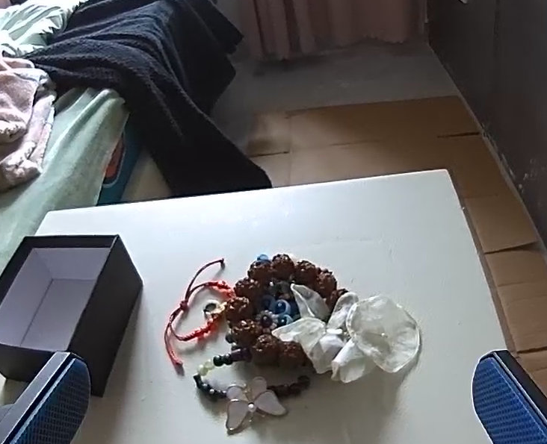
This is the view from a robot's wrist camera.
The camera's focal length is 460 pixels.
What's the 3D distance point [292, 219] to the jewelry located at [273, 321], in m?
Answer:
As the crow flies, point [292, 219] to the jewelry located at [273, 321] is 0.127 meters.
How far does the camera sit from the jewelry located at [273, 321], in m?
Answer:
The jewelry located at [273, 321] appears at a camera distance of 0.302 meters.
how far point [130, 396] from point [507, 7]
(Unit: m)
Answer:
Going straight from point [130, 396] to point [507, 7] covers 1.043 meters.
